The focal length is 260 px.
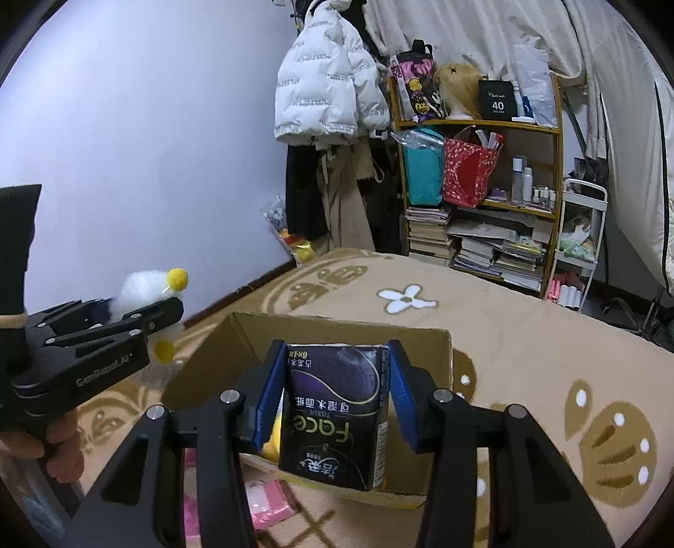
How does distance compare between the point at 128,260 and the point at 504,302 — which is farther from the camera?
the point at 128,260

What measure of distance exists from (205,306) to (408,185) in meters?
1.13

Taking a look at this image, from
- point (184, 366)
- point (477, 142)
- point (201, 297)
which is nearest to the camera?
point (184, 366)

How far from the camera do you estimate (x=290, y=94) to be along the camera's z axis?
740 millimetres

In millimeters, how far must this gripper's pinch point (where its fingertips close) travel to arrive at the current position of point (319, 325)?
129

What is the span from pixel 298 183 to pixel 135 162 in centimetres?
76.2

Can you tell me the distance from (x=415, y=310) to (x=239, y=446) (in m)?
0.38

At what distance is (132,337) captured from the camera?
0.326 ft

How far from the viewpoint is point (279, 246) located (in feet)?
4.63

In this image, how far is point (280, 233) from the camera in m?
1.25

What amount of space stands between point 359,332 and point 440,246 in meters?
0.97

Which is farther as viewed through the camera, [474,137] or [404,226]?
[404,226]

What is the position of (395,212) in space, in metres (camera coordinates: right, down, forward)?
(0.290, -0.329, 1.228)

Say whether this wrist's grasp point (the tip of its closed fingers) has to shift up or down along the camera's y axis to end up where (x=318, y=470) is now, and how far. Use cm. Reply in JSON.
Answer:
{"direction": "down", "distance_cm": 4.2}

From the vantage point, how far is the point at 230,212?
45.72 inches

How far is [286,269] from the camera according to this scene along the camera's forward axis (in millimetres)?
1476

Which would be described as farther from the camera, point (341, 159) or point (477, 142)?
point (341, 159)

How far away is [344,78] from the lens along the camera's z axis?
73.3 cm

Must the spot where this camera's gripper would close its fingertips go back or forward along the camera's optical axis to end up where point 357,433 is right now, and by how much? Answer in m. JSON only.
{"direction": "back", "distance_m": 0.043}

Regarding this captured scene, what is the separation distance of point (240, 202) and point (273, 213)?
17.9 cm

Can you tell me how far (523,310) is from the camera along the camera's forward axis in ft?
1.18

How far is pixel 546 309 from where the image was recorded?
1.138ft

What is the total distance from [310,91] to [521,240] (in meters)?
1.00

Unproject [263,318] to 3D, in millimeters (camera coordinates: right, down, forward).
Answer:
(-81, 44, 279)

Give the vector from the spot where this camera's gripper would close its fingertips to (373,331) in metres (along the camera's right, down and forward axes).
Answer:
(0.033, 0.012, 0.108)

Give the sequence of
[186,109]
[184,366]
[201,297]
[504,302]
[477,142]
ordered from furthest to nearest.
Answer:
[201,297], [186,109], [477,142], [504,302], [184,366]

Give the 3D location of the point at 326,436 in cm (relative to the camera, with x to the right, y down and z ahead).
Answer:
(-0.4, 6.2, 9.0)
